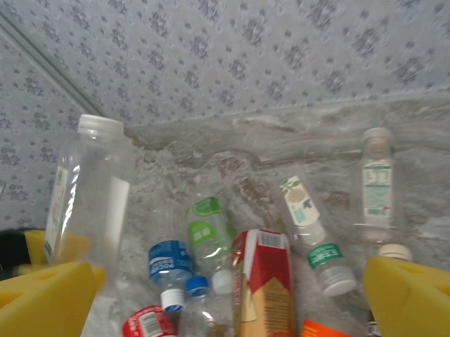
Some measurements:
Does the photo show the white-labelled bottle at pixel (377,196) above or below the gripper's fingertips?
above
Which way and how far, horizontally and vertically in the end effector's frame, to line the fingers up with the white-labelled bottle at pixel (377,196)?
right by 0.176 metres / down by 0.093 metres
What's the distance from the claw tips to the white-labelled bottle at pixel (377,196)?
about 0.284 metres
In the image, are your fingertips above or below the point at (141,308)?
above
